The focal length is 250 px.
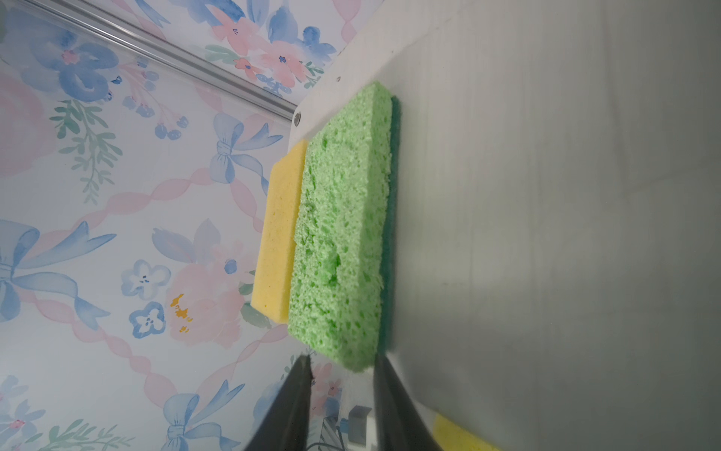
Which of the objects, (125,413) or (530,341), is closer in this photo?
(530,341)

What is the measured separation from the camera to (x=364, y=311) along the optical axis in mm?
104

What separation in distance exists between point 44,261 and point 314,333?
547mm

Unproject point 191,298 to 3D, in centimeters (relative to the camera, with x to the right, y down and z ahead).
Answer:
(-30.8, 14.1, 52.1)

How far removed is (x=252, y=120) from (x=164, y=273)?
35.7cm

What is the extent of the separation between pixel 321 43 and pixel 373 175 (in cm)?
39.8

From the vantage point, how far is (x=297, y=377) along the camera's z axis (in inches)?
3.17

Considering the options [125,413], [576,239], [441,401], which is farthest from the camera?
[125,413]

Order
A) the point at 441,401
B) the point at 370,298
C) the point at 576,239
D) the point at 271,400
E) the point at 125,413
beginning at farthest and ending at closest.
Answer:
the point at 271,400 > the point at 125,413 > the point at 370,298 > the point at 441,401 > the point at 576,239

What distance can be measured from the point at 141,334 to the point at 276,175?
47.6 centimetres

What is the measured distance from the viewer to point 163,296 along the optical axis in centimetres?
49.5

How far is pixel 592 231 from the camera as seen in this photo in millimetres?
60

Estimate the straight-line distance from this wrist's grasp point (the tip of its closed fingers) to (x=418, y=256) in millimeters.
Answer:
51

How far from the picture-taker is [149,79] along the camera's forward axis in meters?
0.485

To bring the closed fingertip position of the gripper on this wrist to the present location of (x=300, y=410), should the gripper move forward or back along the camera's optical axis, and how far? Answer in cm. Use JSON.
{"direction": "back", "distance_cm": 2.2}

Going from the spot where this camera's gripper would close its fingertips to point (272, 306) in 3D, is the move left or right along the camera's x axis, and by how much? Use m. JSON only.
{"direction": "left", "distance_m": 0.046}

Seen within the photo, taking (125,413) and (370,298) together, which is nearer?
(370,298)

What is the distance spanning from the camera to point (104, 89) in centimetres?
45.1

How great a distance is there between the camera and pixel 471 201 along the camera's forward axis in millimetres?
87

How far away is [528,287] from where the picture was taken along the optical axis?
69 millimetres

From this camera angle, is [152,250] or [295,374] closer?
[295,374]

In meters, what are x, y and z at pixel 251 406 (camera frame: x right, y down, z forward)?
(-0.211, 0.398, 0.596)

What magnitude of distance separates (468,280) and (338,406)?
0.771 metres

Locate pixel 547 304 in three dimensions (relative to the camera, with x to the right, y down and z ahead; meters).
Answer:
(0.053, 0.019, 0.065)

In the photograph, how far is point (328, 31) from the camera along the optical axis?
0.386 metres

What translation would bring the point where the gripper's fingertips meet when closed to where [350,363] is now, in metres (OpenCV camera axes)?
(0.005, 0.000, 0.006)

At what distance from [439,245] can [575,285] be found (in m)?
0.040
